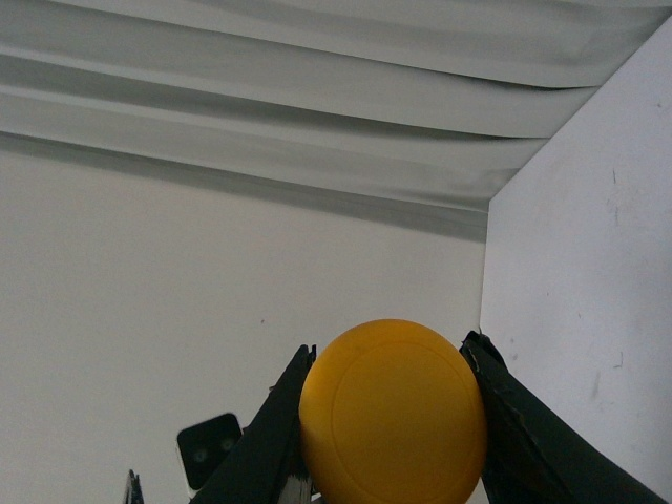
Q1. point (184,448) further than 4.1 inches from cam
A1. yes

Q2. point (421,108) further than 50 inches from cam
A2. no

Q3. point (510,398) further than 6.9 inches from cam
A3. no

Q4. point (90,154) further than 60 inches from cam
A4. no

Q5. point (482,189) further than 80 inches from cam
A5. no

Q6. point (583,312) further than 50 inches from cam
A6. no

